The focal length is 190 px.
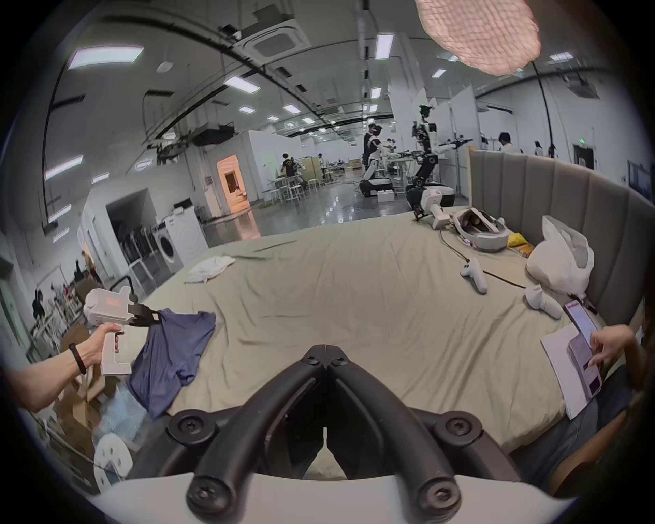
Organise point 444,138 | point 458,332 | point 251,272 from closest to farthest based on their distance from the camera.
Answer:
point 458,332
point 251,272
point 444,138

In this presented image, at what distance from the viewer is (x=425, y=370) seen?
0.292m

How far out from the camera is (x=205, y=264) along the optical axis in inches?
36.99

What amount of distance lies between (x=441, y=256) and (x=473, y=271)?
0.158 metres

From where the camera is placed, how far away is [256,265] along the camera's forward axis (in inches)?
33.62

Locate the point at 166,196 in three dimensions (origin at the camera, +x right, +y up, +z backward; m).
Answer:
(-6.184, 2.527, -5.477)

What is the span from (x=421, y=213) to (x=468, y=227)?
267 mm

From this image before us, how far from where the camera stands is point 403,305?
0.458 metres

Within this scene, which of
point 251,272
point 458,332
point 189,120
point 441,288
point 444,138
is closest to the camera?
point 458,332

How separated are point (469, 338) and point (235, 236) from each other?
4134 millimetres

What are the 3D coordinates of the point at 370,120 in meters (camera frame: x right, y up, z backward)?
(1.730, 5.648, -6.261)

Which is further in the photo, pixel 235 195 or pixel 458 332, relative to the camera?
pixel 235 195

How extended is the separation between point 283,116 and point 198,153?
12.479ft

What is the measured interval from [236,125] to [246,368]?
905.5 centimetres

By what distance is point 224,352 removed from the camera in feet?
1.396

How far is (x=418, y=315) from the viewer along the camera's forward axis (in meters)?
0.416

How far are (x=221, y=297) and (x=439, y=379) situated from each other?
0.737 meters

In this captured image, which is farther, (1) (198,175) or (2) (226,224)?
(1) (198,175)

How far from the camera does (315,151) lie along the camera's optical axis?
22.631 feet

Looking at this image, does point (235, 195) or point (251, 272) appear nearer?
point (251, 272)

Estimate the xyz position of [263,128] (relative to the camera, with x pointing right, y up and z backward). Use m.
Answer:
(-2.596, 5.475, -6.402)

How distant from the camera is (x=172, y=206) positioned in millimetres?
5728

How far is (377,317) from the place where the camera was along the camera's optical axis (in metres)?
0.445
